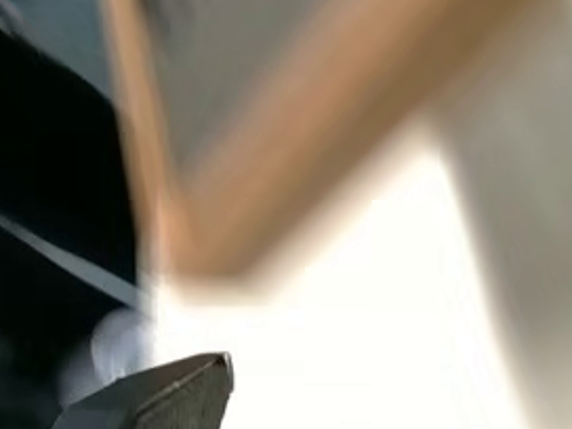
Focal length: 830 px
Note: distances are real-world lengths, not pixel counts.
**Based on this photo, what's the distance between point (381, 76) and point (274, 45)?**
2.5 cm

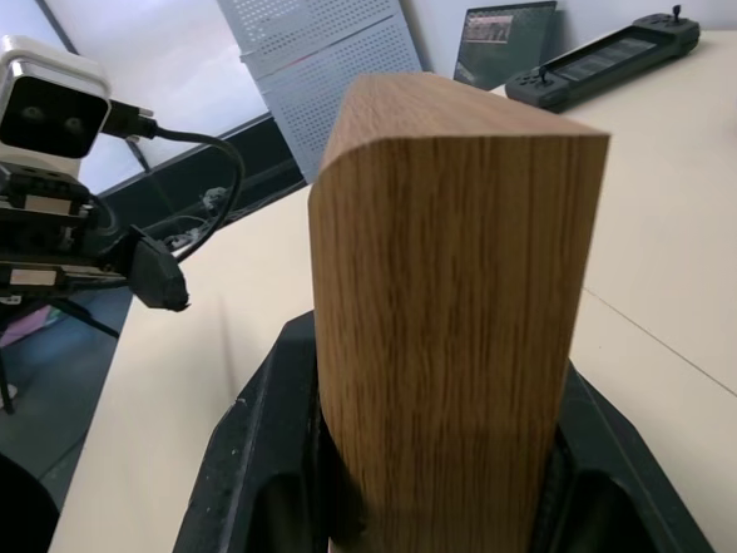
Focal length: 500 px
**Based on this photo, what's the distance between point (39, 80) and point (98, 442)?
[A] 54.4 cm
[B] 29.9 cm**
B

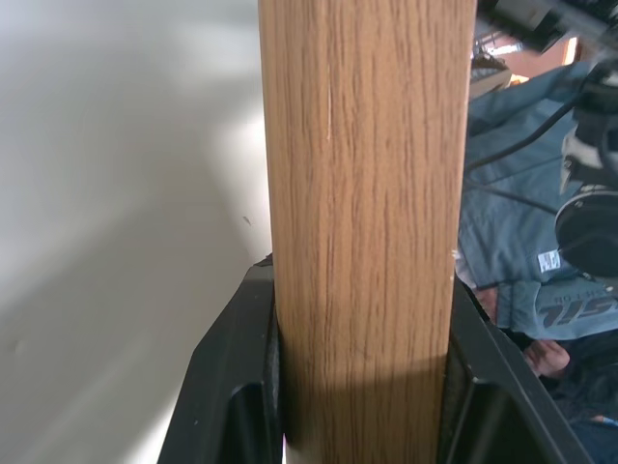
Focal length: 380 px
**Based on this photo, what's the distance between point (446, 441) and point (234, 372)?
[A] 5.2 cm
[B] 10.7 cm
[C] 3.6 cm
[D] 7.5 cm**
C

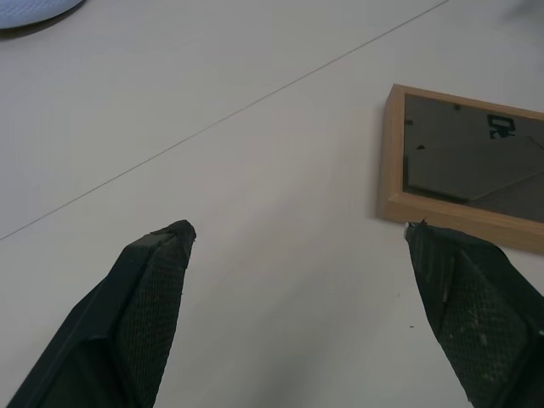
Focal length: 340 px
**Based on this photo, what's the distance between point (380, 151) and point (514, 235)?
[A] 23.5 cm
[B] 10.3 cm
[C] 15.5 cm
[D] 35.5 cm**
B

